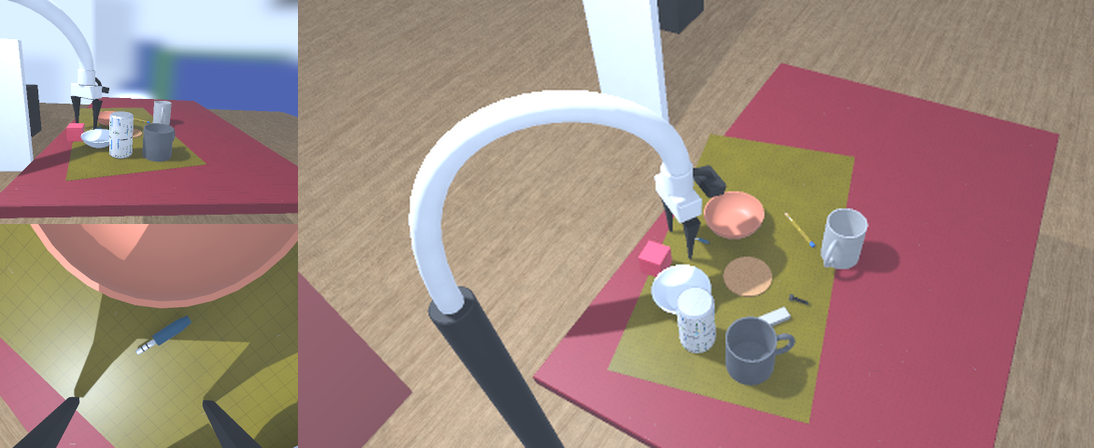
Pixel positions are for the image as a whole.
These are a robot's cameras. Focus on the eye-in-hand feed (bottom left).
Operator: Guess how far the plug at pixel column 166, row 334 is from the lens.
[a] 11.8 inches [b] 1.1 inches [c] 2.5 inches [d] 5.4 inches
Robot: [d] 5.4 inches
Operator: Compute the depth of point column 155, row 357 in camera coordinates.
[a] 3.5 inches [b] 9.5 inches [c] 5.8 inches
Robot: [c] 5.8 inches
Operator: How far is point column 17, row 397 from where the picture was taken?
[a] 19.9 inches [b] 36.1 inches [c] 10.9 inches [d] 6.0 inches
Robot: [d] 6.0 inches
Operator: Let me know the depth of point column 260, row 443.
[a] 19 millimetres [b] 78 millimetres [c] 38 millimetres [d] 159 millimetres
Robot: [d] 159 millimetres
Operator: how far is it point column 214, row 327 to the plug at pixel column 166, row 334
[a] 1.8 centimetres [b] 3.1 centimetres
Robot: [b] 3.1 centimetres
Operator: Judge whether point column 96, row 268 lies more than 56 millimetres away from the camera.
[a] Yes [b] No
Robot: [a] Yes
